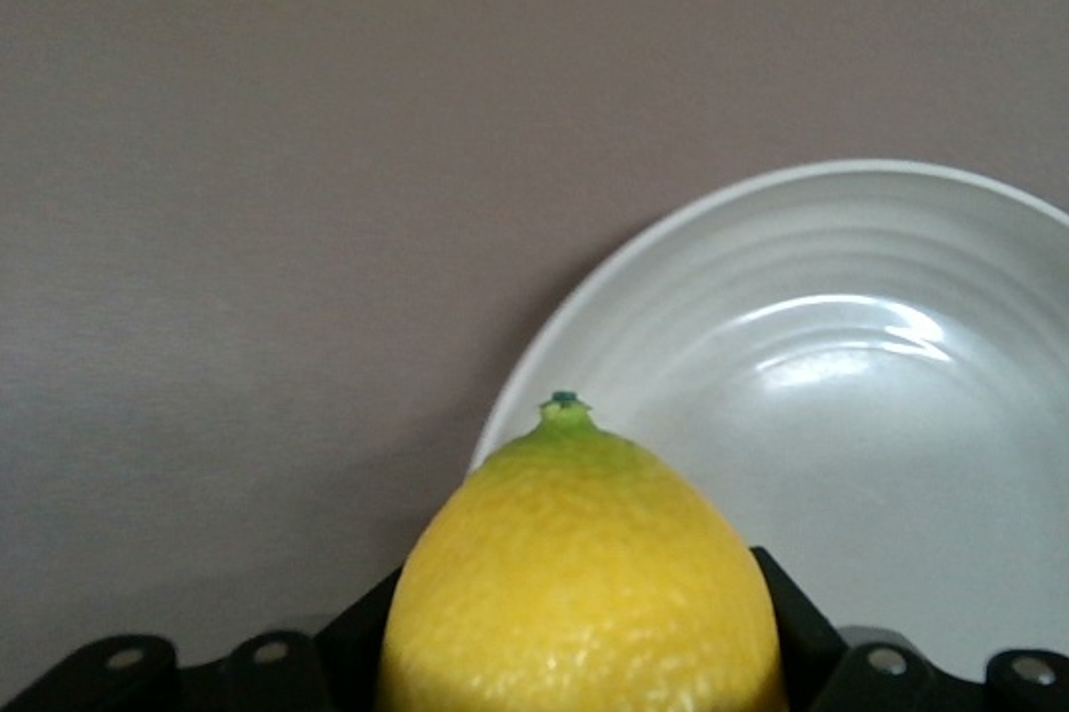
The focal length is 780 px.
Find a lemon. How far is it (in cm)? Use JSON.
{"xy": [579, 612], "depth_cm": 9.7}
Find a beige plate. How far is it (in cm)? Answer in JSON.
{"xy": [1045, 471], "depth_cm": 19.9}
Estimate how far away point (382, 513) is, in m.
0.184
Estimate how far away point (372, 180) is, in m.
0.188
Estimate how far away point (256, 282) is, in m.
0.183
